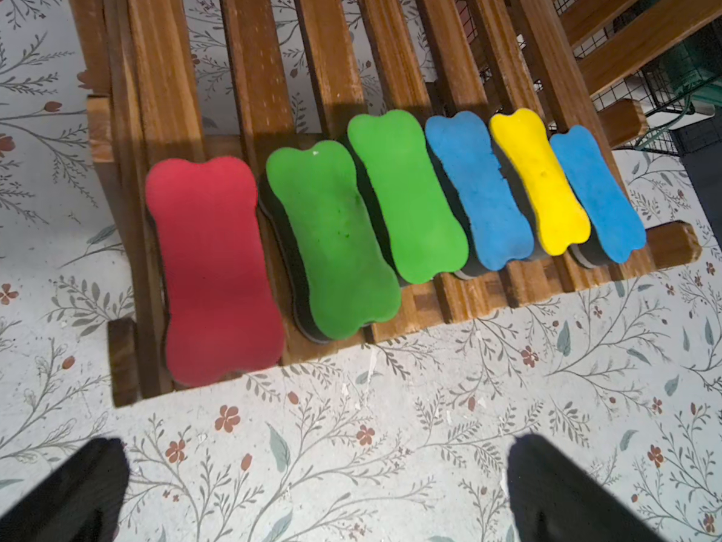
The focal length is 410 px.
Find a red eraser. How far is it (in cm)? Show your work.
Position in the image: (224, 333)
Endpoints: (202, 164), (228, 373)
Apparent size = √((228 − 202)² + (373 − 164)²) = 211 px
True size ≈ 6.5 cm
Distance from the camera = focal length × true size ÷ apparent size = 410 × 6.5 ÷ 211 = 12.6 cm
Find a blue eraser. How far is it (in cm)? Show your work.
Position in the image: (498, 227)
Endpoints: (451, 117), (510, 260)
Apparent size = √((510 − 451)² + (260 − 117)²) = 155 px
True size ≈ 6.5 cm
Distance from the camera = focal length × true size ÷ apparent size = 410 × 6.5 ÷ 155 = 17.2 cm
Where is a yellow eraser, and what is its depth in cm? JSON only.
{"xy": [518, 131], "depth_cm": 20.0}
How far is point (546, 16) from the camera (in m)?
0.27
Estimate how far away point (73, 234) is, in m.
0.28
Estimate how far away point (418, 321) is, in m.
0.17
